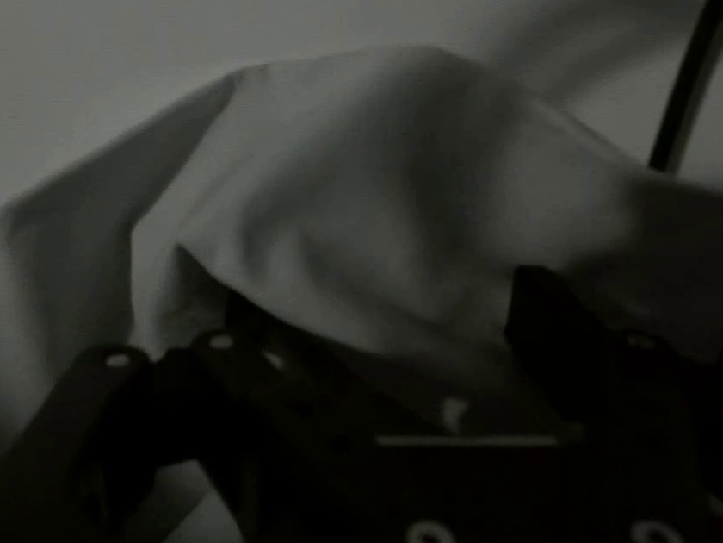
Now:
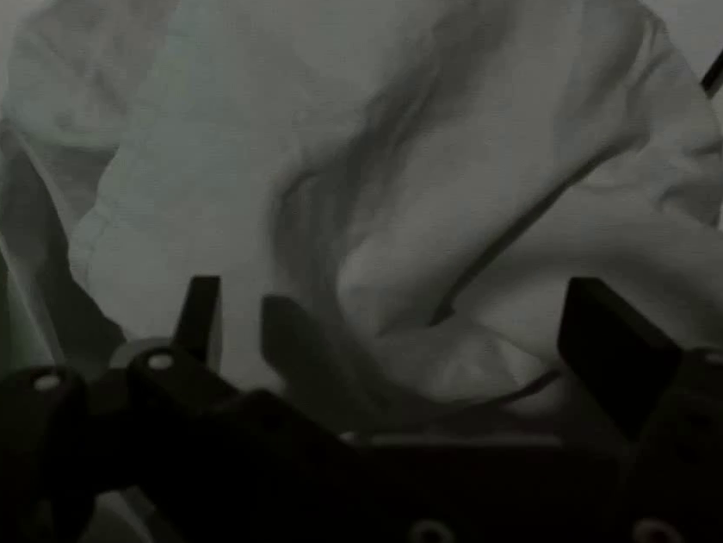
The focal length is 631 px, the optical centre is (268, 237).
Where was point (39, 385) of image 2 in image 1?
on the gripper
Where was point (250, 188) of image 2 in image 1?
moved
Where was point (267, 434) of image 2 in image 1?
on the gripper
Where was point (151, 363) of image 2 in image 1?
on the gripper
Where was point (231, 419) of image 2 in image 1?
on the gripper
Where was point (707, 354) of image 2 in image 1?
on the gripper
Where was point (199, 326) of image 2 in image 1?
on the gripper
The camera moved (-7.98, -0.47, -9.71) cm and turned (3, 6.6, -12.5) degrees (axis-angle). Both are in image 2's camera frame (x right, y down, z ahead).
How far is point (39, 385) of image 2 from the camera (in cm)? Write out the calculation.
In image 1: it moves with the camera, so can't triangulate
Estimated depth ~ 10.6 cm
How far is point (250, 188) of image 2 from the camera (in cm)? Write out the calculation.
In image 1: it moved, so can't triangulate
Estimated depth ~ 19.0 cm
